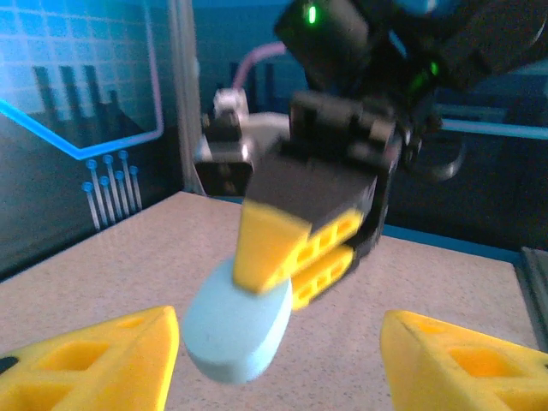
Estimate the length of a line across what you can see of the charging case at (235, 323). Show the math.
Physical size ≈ 4.1 cm
Edges: (189, 304), (280, 342)
Apparent size = √((280 - 189)² + (342 - 304)²) = 99 px
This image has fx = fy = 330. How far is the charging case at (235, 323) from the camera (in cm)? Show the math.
Distance from the camera = focal length × physical size / apparent size = 330 × 4.1 / 99 = 13.7 cm
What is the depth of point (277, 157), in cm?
17.1
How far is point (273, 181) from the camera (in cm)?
15.9
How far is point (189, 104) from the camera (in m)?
0.780
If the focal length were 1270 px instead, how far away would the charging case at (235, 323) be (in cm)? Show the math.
Distance from the camera = focal length × physical size / apparent size = 1270 × 4.1 / 99 = 52.6 cm
